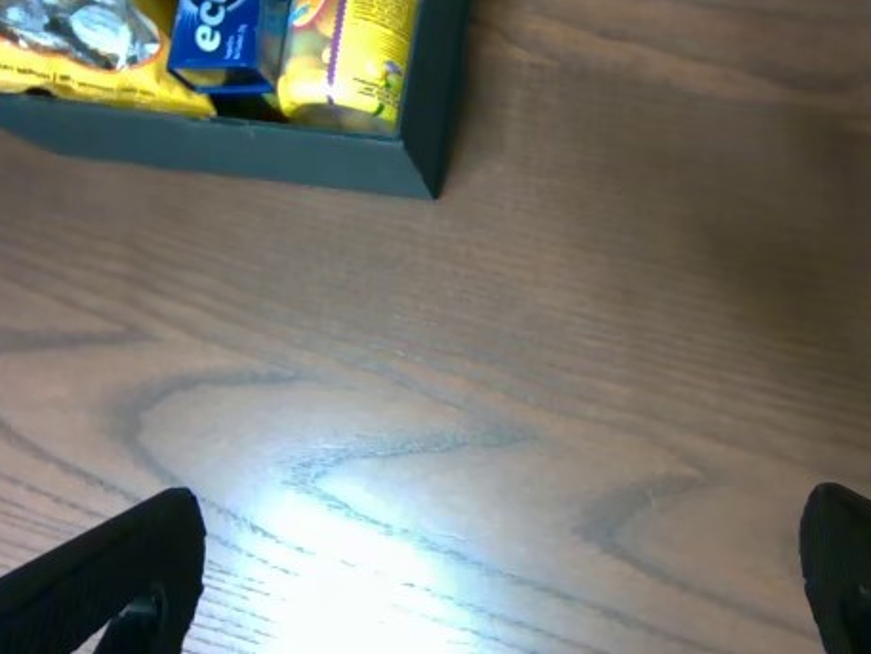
Side of the yellow snack packet at x=353, y=2 with respect to the end effector: left or right?
left
Side of the box at x=395, y=164 with respect to the end effector: left or right?
left
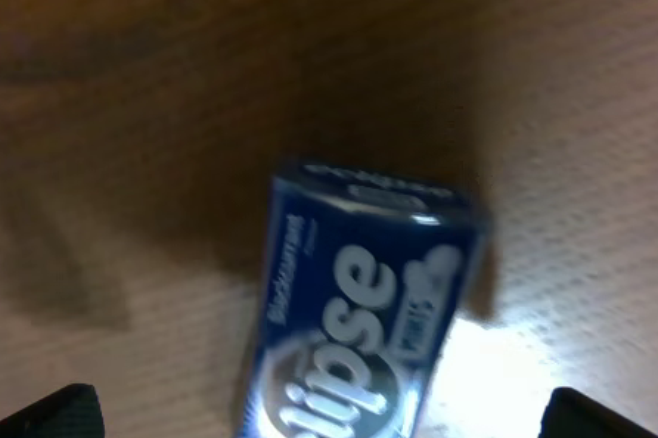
Side of the box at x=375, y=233 with respect to the end effector: left or right?
right
